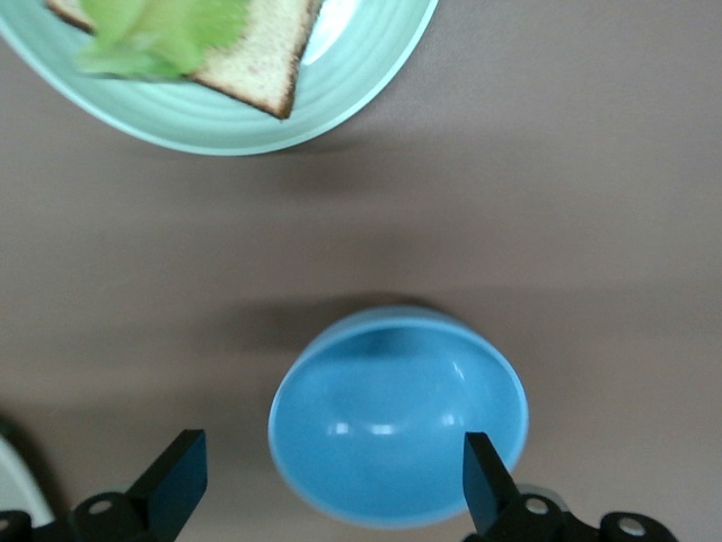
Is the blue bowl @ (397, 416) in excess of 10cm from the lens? Yes
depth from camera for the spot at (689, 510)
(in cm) 33.1cm
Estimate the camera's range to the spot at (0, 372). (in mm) 265mm
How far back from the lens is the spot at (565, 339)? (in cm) 27.2cm
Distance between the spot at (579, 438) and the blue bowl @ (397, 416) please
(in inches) 5.3in
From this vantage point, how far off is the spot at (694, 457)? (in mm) 312mm
